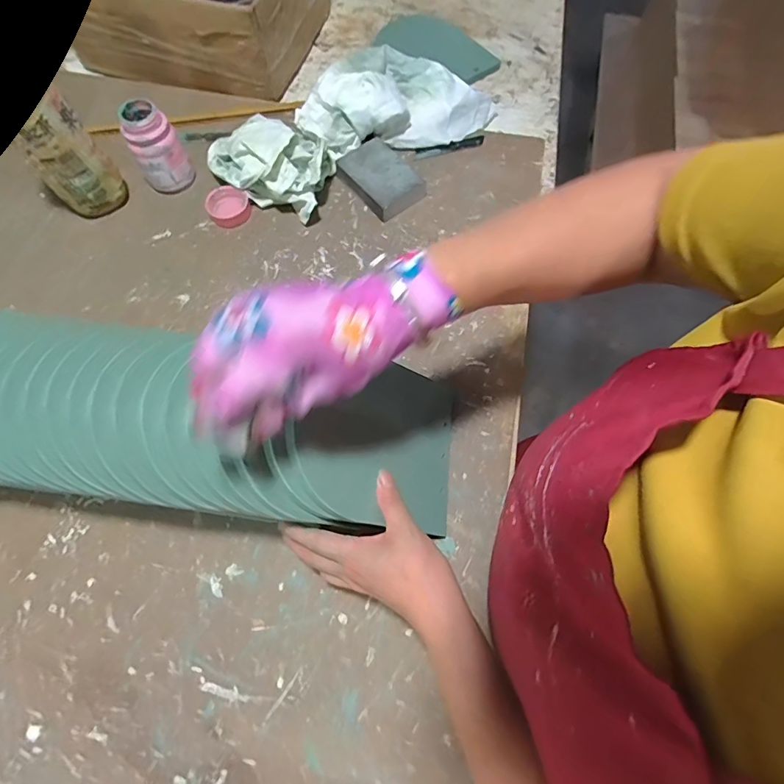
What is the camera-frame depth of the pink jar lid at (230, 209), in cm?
54.1
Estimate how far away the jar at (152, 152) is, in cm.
52.8
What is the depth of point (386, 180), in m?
0.54
